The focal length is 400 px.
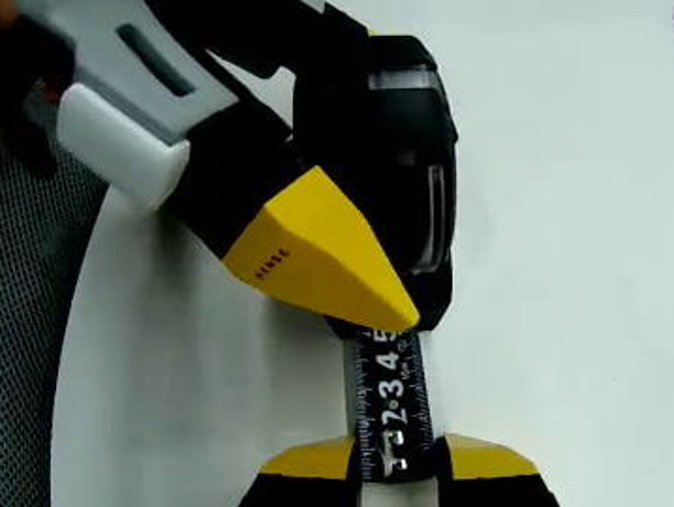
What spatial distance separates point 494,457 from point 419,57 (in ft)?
0.351

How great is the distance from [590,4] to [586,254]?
33.3cm

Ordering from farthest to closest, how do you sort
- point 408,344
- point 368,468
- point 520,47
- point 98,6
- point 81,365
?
point 520,47 > point 81,365 > point 408,344 > point 368,468 > point 98,6

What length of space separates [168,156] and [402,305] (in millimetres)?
67

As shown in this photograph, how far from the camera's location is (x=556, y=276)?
0.146 m

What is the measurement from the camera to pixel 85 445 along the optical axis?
0.134 m

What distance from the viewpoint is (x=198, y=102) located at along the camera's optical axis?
3.37 inches

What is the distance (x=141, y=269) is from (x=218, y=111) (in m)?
0.119

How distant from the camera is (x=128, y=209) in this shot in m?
0.201

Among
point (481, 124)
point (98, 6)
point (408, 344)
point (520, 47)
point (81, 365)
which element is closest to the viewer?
point (98, 6)

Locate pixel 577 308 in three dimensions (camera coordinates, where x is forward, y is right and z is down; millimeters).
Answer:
(137, 95, 23)

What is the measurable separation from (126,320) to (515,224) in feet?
0.594

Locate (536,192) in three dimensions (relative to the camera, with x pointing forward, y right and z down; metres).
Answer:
(0.170, 0.093, -0.029)

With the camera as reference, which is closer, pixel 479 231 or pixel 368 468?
pixel 368 468

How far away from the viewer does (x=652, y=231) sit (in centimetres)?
14.9

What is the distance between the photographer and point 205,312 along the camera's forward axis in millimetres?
161

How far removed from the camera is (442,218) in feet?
0.326

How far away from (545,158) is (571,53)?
0.135 metres

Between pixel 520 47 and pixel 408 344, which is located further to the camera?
pixel 520 47

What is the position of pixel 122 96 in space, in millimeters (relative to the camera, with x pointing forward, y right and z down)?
(74, -48, -34)

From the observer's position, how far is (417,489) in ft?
0.371

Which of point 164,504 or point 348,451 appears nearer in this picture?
point 348,451

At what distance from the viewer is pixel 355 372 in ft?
0.423
